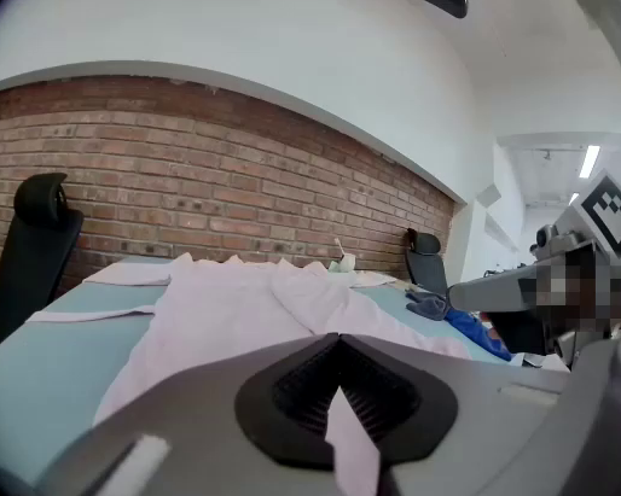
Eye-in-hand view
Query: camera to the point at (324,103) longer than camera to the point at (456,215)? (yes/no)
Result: No
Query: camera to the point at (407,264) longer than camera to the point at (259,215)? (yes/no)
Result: Yes
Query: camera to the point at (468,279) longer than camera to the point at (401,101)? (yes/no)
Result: Yes
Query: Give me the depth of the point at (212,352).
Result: Estimated at 22.7 centimeters.
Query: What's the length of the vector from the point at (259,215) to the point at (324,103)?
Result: Somewhere around 52.7 centimeters.
